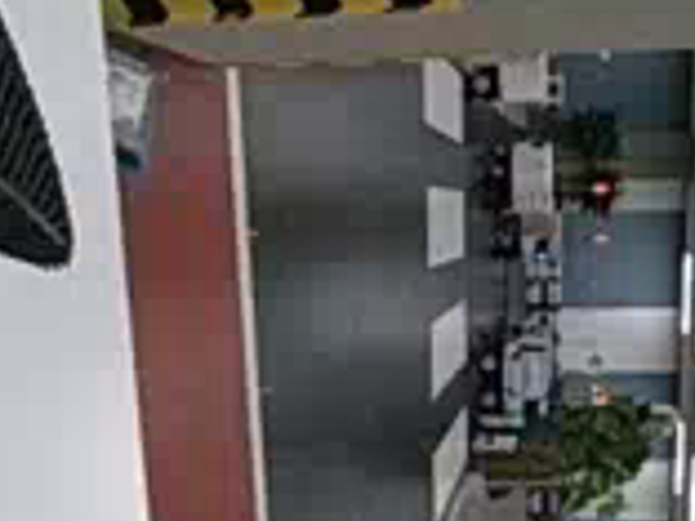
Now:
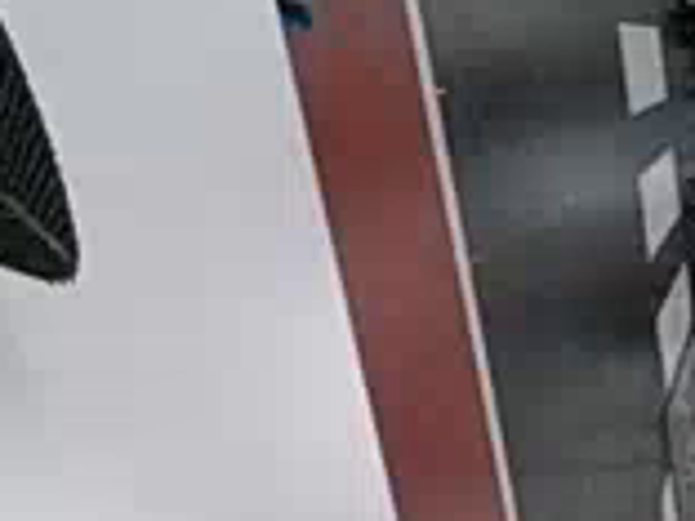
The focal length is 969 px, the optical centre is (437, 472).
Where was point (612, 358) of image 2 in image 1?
[385, 489]
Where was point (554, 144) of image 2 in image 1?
[355, 288]
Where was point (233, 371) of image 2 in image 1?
out of view
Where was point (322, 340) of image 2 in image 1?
out of view
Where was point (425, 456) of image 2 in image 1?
out of view
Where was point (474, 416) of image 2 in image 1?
out of view
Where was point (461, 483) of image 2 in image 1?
out of view
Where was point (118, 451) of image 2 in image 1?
out of view
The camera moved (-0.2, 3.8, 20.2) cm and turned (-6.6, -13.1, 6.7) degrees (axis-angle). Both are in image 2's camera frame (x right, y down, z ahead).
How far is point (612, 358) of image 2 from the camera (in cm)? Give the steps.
Match in image 1: (385, 489)
Lens distortion: small
With the camera's turn undone = (385, 489) rotated by (6.6, 13.1, -6.7) degrees = (604, 369)
Shift in y = 369 − 358 = 11 px
Pixels from centre = 369 − 472 = -103 px
Depth = (focal length × move down − pixels from centre × move ahead) / shift = (969 × 3.8 − (-103) × 20.2) / 11 = (3682.2 − (-2080.6)) / 11 = 5762.8 / 11 = 523.9 cm
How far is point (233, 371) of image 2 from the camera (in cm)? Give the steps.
Match in image 1: out of view, so can't triangulate
Depth ≈ 32.2 cm
